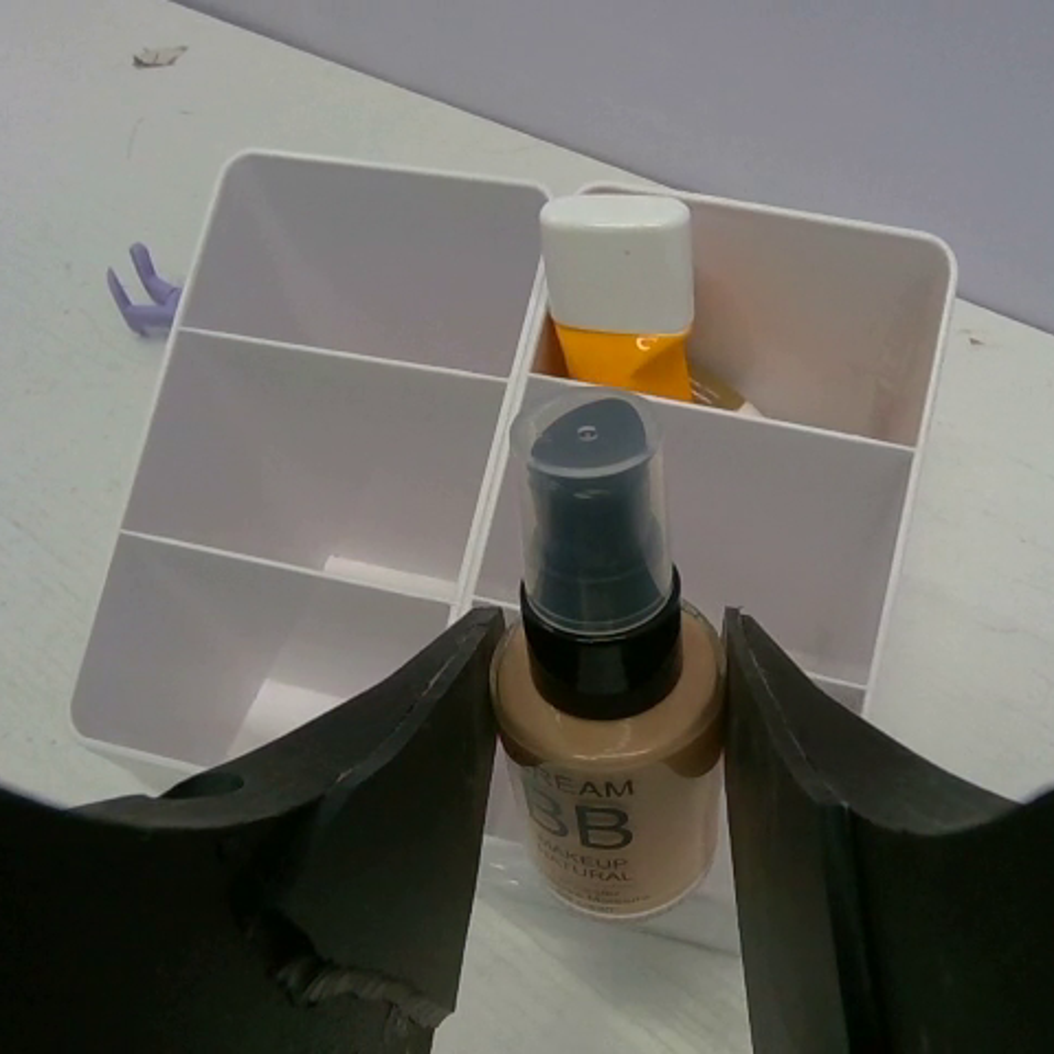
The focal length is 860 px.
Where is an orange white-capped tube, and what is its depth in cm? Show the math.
Position in the image: (615, 251)
Edges: (550, 297), (692, 297)
Size in the image = 692 - 550 = 142 px
Actual size ~ 3.3 cm
Distance from the camera = focal length * actual size / size in the image = 860 * 3.3 / 142 = 20.0 cm
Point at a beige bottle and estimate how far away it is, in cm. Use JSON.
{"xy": [607, 690], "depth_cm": 12.0}
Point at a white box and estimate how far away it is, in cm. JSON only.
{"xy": [323, 510], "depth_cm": 28.8}
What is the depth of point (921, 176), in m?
0.36
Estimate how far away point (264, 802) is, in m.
0.07
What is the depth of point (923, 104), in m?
0.34
